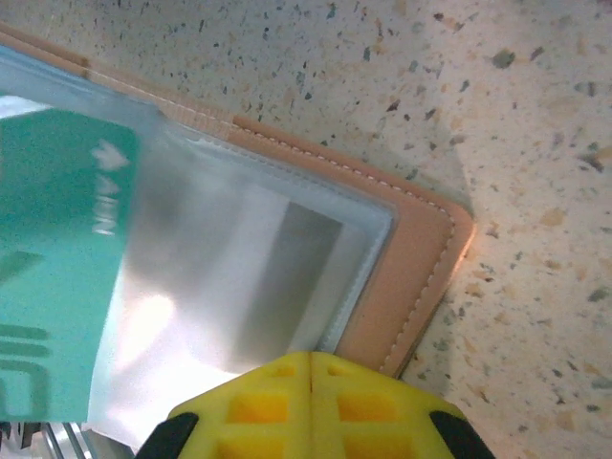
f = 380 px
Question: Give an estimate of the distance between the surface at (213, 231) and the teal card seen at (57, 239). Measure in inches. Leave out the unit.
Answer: 1.5

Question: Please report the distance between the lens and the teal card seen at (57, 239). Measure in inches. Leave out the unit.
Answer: 3.6

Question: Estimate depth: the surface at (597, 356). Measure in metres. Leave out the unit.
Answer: 0.061

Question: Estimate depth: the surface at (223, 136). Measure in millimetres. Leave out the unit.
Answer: 94

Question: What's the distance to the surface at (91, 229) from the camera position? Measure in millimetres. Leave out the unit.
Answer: 93

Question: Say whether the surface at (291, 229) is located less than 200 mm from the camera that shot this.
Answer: Yes.

